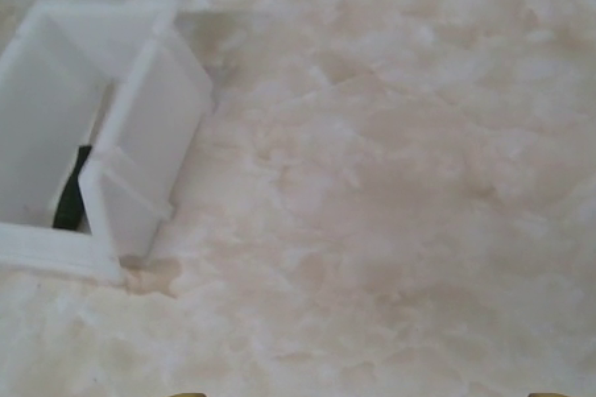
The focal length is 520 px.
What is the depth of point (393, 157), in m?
0.342
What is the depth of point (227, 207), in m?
0.351
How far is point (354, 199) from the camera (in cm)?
33.4
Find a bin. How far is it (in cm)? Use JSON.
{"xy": [75, 133], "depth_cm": 39.9}
